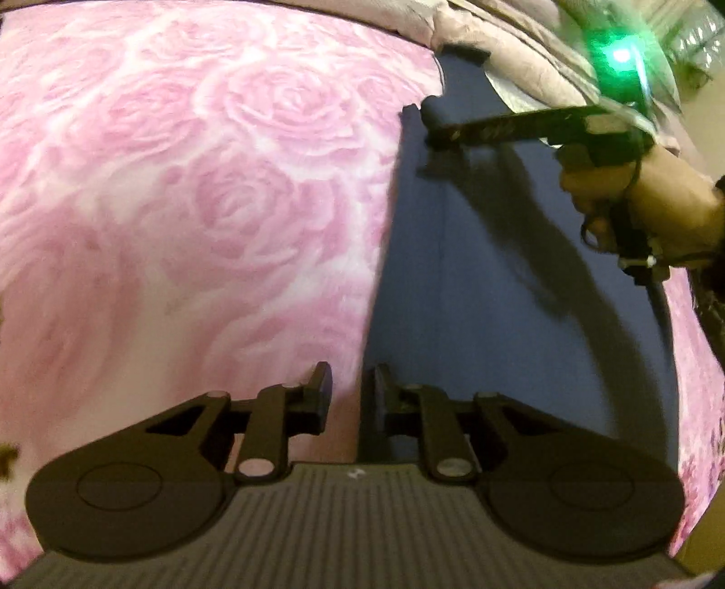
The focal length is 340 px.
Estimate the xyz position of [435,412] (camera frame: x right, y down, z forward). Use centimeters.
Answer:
(2.1, 3.3, 8.5)

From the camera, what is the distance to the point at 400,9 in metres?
0.344

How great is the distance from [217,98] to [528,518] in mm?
269

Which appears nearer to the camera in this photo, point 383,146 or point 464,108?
point 383,146

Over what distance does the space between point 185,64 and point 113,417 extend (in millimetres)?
262

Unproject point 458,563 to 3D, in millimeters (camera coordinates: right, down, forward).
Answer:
(15, 40, 35)

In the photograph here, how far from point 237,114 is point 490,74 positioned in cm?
42.0

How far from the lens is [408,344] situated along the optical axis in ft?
0.566

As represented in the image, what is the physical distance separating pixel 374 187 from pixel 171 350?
0.155 m

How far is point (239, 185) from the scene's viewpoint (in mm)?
172

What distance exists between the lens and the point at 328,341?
0.519 feet

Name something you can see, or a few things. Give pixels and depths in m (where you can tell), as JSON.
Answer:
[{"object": "navy sleeveless garment", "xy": [499, 272]}, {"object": "green light", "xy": [621, 59]}, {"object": "pink rose bedspread", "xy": [181, 181], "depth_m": 0.157}]

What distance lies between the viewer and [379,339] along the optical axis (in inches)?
6.62

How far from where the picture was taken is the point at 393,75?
11.24 inches

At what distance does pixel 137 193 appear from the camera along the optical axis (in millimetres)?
144

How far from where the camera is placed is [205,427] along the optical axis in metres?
0.069

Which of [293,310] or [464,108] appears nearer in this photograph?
[293,310]

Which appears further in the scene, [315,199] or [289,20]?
[289,20]
